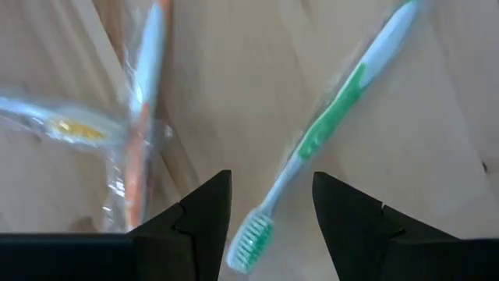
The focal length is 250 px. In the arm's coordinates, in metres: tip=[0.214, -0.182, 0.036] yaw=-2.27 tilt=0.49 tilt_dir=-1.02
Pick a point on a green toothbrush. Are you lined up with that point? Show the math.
Green toothbrush: pixel (253, 235)
Going straight down, the gripper lands at: (257, 183)
Gap right in the image ≈ -0.002 m
Gap up in the image ≈ -0.029 m
Image right, in the arm's axes = (cos(yaw), sin(yaw)) = (cos(-2.27), sin(-2.27)) = (-0.644, -0.765)
Image up, in the arm's axes = (-sin(yaw), cos(yaw)) = (0.765, -0.644)
Move = gap right × image right + gap up × image up = -0.002 × (-0.644, -0.765) + (-0.029) × (0.765, -0.644) = (-0.021, 0.020) m
New position = tip + move = (0.214, -0.182) + (-0.021, 0.020) = (0.193, -0.162) m
Distance to move = √((-0.021)² + 0.020²) = 0.029 m
Lined up (within 0.02 m)? 0.029 ≥ 0.02, so no
